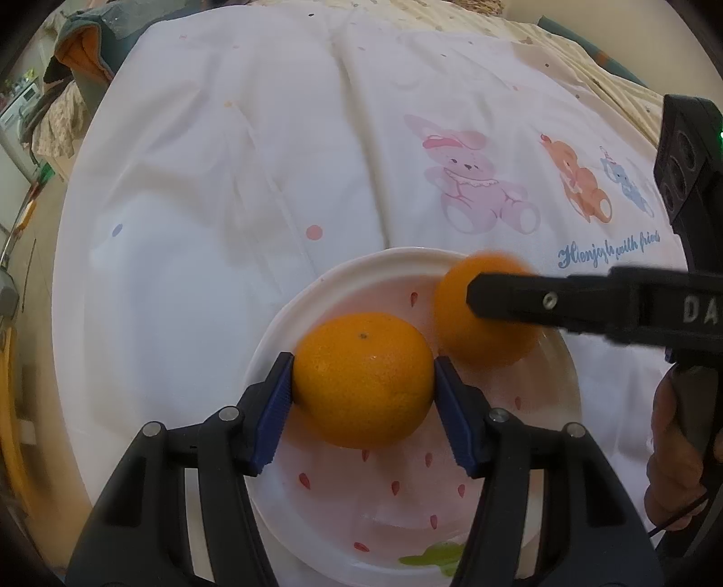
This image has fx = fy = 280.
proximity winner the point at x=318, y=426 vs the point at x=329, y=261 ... The point at x=318, y=426.
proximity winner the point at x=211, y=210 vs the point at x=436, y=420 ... The point at x=436, y=420.
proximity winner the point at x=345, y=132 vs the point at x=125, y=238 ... The point at x=125, y=238.
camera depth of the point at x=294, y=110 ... 218 millimetres.
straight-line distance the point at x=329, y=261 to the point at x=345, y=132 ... 129 millimetres.
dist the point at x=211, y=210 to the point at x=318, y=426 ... 154 millimetres.
